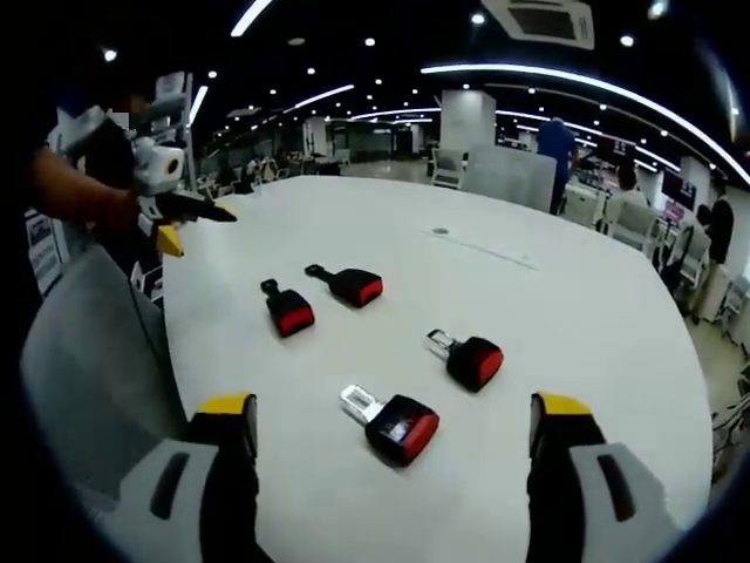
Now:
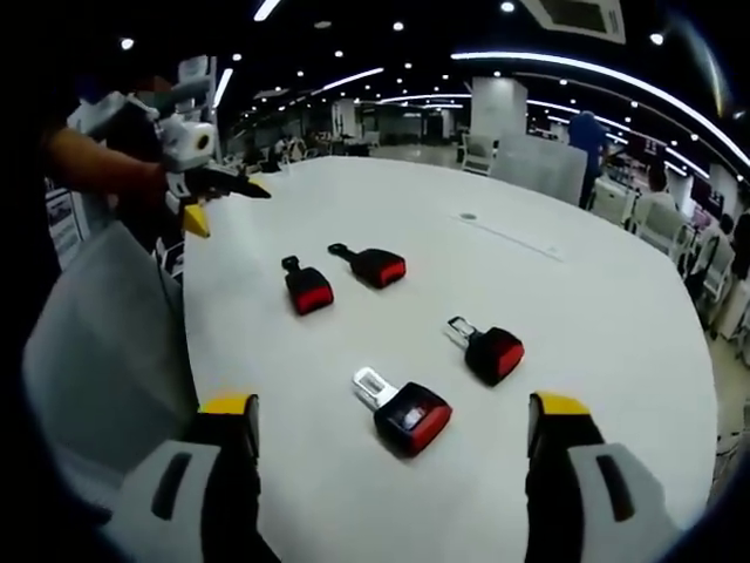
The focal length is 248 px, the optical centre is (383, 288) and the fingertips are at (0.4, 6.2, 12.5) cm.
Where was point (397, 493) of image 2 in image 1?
[394, 501]
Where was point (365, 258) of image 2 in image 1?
[342, 278]
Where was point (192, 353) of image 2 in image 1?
[178, 377]
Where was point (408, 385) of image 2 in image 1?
[395, 397]
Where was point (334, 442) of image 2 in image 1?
[328, 457]
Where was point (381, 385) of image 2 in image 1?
[368, 400]
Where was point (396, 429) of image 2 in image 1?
[389, 440]
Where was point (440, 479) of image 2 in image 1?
[431, 485]
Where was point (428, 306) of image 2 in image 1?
[407, 322]
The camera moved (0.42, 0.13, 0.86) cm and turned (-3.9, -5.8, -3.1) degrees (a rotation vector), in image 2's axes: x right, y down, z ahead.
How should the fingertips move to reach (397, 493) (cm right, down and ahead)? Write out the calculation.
In image 1: (394, 501)
Lens distortion: too large to triangulate
Depth by eye ≈ 13.5 cm
Right of the camera ≈ 1.1 cm
Down from the camera ≈ 14.9 cm
Offset = (right, down, depth) - fingertips = (1.1, 14.9, 13.5) - (0.4, 6.2, 12.5) = (0.7, 8.7, 1.0) cm
Is that point where the fingertips would close? no
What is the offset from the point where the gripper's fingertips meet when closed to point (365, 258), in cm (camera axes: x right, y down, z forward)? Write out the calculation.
In image 1: (342, 278)
Lens distortion: small
Corrected for the turn = (342, 278) rotated by (3.9, 5.8, 3.1) degrees = (368, 260)
Shift in x = 368 - 365 = 3 px, too small to triangulate
Depth by eye ≈ 34.1 cm
Right of the camera = (x - centre x) · depth / focal length = (365 - 383) · 34.1 / 248 = -2.5 cm
Down from the camera = (y - centre y) · depth / focal length = (258 - 288) · 34.1 / 248 = -4.1 cm
Offset = (right, down, depth) - fingertips = (-2.5, -4.1, 34.1) - (0.4, 6.2, 12.5) = (-2.9, -10.3, 21.6) cm
Is that point where the fingertips would close? no
